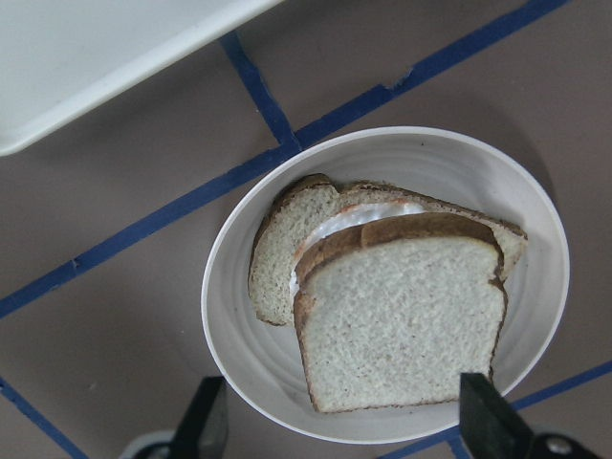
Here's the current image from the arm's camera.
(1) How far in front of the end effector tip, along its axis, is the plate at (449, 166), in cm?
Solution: 7.5 cm
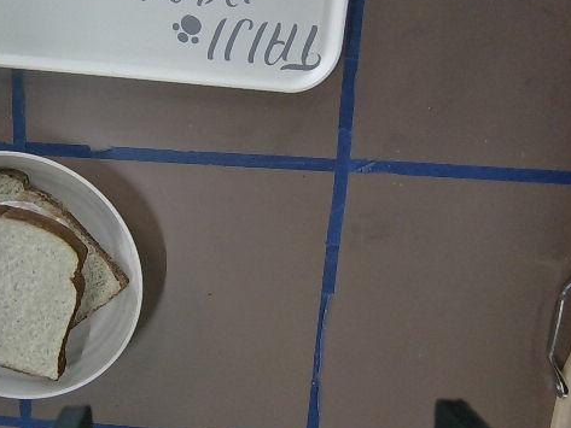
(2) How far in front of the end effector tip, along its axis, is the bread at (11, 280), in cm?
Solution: 25.6 cm
